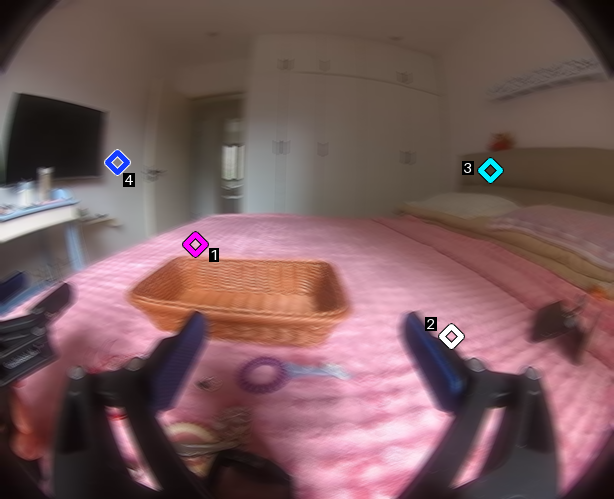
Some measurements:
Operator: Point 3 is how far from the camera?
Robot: 1.259 metres
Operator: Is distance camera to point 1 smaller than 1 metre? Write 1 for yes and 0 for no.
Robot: 1
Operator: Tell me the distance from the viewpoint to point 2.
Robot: 0.285 metres
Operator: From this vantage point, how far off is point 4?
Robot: 1.488 metres
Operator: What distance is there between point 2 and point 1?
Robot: 0.744 metres
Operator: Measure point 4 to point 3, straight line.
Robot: 3.015 metres
